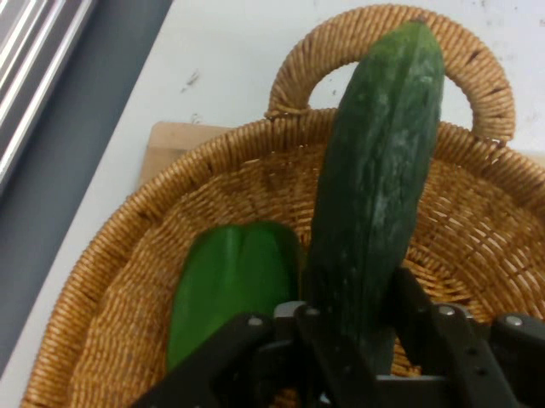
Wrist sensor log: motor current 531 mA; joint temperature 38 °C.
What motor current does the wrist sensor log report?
The motor current is 531 mA.
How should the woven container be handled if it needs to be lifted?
It should be lifted by its looped handle and kept level so that nothing falls out.
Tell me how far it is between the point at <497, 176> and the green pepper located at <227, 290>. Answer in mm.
133 millimetres
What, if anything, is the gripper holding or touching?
The gripper appears to be holding a long, dark green cucumber between its fingers.
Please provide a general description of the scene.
A black gripper is positioned over a brown woven basket with a looped handle. A long, dark green cucumber is between the gripper's fingers, and a green pepper lies in the basket. The basket rests on a light-coloured surface, with a grey area and metallic strips visible at the upper left.
